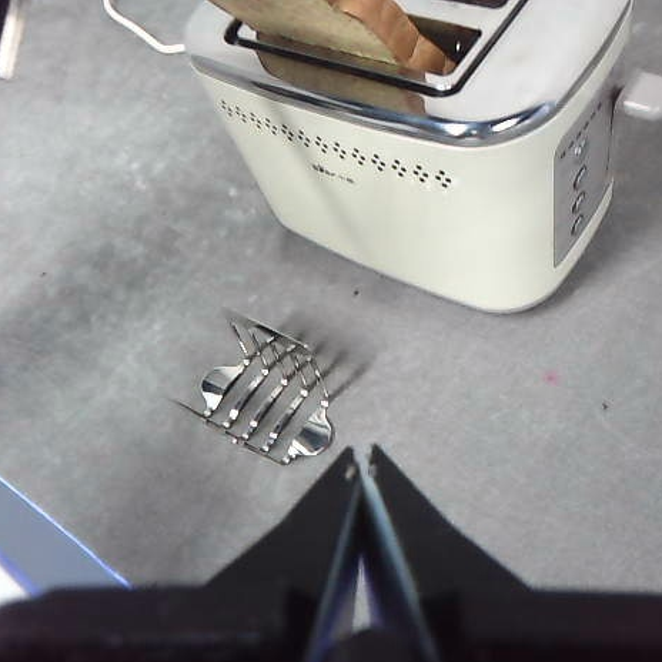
Ignoring left-right and up-down, how far ahead of the fingers along the gripper's axis is the rack @ (x=270, y=393)? 12.6 inches
How far to the left or right of where the gripper is pointing is the rack @ (x=270, y=393)? left 2.7 inches
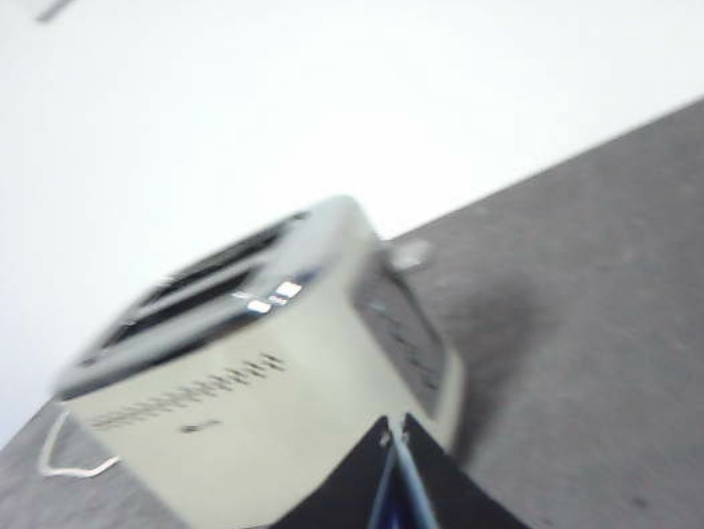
Ignoring left-right and up-down, how far ahead of the fingers along the gripper's axis is the small grey bump @ (x=412, y=252)? 11.3 inches
How far to the left or right of where the gripper is pointing is the small grey bump @ (x=412, y=252)? right 0.4 inches
